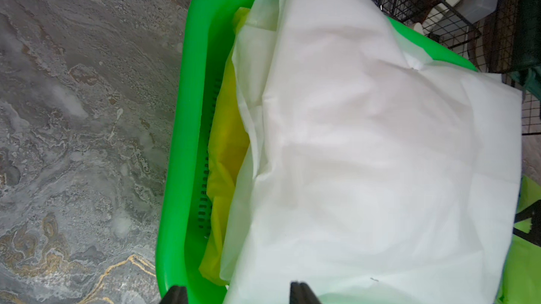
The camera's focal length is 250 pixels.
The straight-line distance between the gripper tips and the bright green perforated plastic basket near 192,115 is 9.7 centimetres.
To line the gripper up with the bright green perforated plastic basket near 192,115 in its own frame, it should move 2.9 centimetres to the left and 3.4 centimetres up.
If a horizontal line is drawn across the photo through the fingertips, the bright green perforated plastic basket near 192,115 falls above it.
